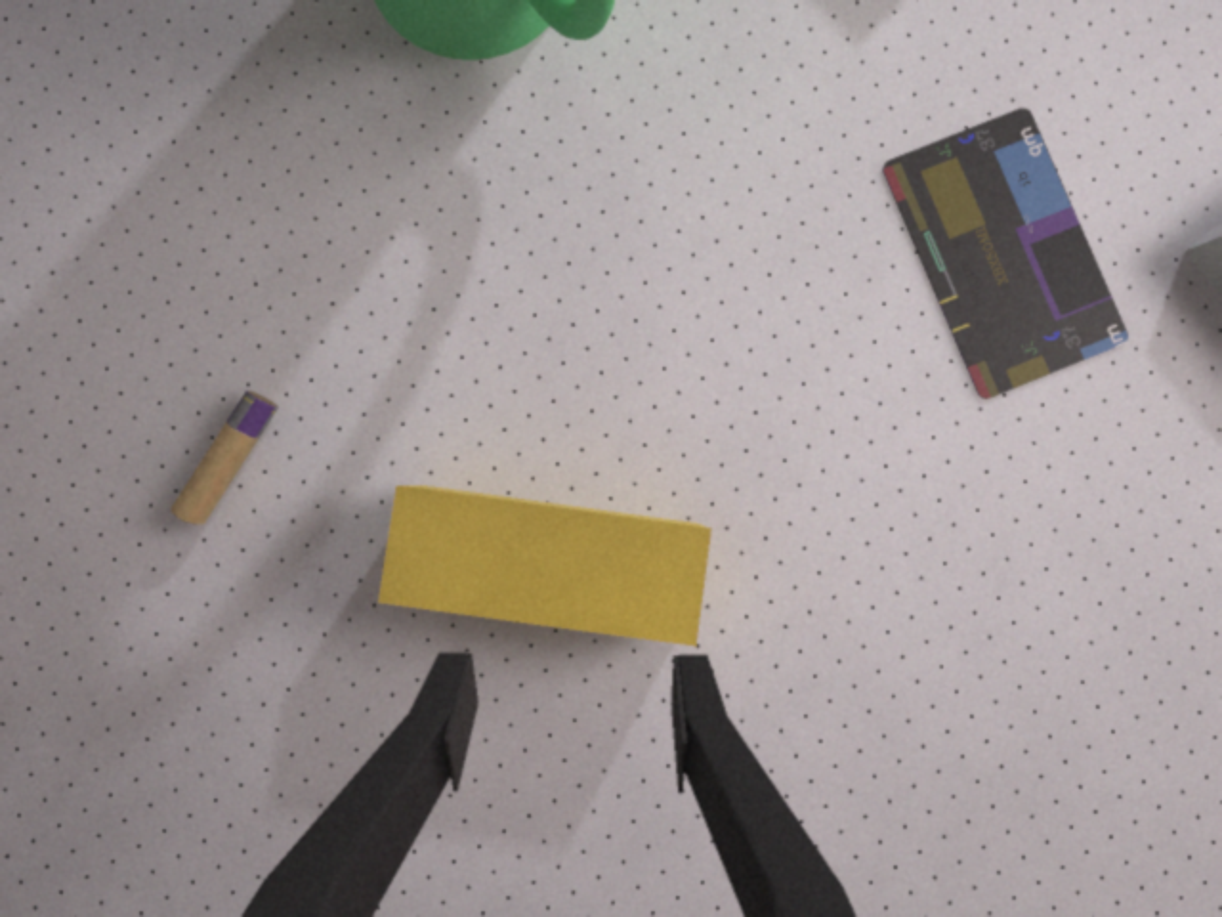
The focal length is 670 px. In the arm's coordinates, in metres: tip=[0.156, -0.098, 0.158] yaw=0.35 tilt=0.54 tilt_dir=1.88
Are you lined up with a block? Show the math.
Block: pixel (545, 564)
Where the gripper would land: (583, 616)
Offset right in the picture ~ -0.010 m
Offset up in the picture ~ 0.020 m
Picture right, in the arm's axes = (cos(yaw), sin(yaw)) = (cos(0.35), sin(0.35)) = (0.939, 0.343)
Picture up, in the arm's axes = (-sin(yaw), cos(yaw)) = (-0.343, 0.939)
Move = offset right * picture right + offset up * picture up = -0.010 * (0.939, 0.343) + 0.020 * (-0.343, 0.939) = (-0.016, 0.015) m
New position = tip + move = (0.156, -0.098) + (-0.016, 0.015) = (0.140, -0.083) m
Length of the move = sqrt((-0.016)**2 + 0.015**2) = 0.022 m
Lined up (within 0.02 m)? 0.022 >= 0.02, so no
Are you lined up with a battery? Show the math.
Battery: pixel (224, 459)
Where the gripper would land: (583, 616)
Offset right in the picture ~ -0.111 m
Offset up in the picture ~ 0.050 m
Picture right, in the arm's axes = (cos(yaw), sin(yaw)) = (cos(0.35), sin(0.35)) = (0.939, 0.343)
Picture up, in the arm's axes = (-sin(yaw), cos(yaw)) = (-0.343, 0.939)
Move = offset right * picture right + offset up * picture up = -0.111 * (0.939, 0.343) + 0.050 * (-0.343, 0.939) = (-0.121, 0.009) m
New position = tip + move = (0.156, -0.098) + (-0.121, 0.009) = (0.035, -0.089) m
Length of the move = sqrt((-0.121)**2 + 0.009**2) = 0.121 m
Lined up (within 0.02 m)? 0.121 >= 0.02, so no
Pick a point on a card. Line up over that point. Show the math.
Card: pixel (1005, 253)
Where the gripper would land: (583, 616)
Offset right in the picture ~ 0.140 m
Offset up in the picture ~ 0.118 m
Picture right, in the arm's axes = (cos(yaw), sin(yaw)) = (cos(0.35), sin(0.35)) = (0.939, 0.343)
Picture up, in the arm's axes = (-sin(yaw), cos(yaw)) = (-0.343, 0.939)
Move = offset right * picture right + offset up * picture up = 0.140 * (0.939, 0.343) + 0.118 * (-0.343, 0.939) = (0.091, 0.159) m
New position = tip + move = (0.156, -0.098) + (0.091, 0.159) = (0.247, 0.061) m
Length of the move = sqrt(0.091**2 + 0.159**2) = 0.183 m
Already lined up (within 0.02 m)? 0.183 >= 0.02, so no
